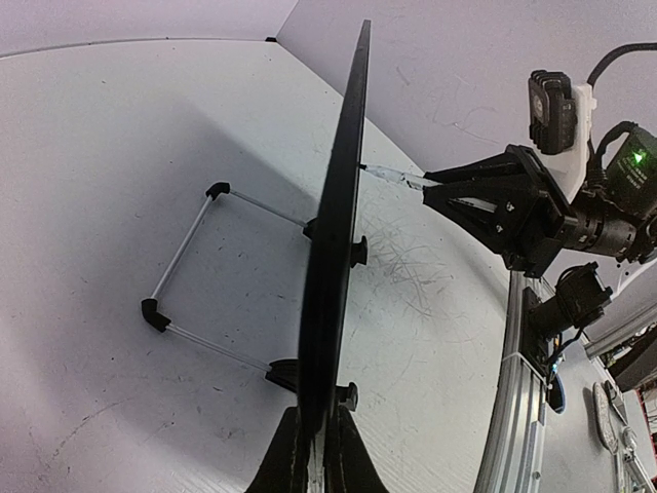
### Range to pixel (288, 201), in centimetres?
Estimated at 37.6cm.

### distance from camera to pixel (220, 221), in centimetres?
30.7cm or so.

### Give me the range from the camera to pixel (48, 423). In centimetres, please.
I'd estimate 14.0cm.

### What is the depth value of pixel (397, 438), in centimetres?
The depth is 26.5cm.

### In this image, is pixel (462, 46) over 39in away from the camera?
no

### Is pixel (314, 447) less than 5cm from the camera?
no

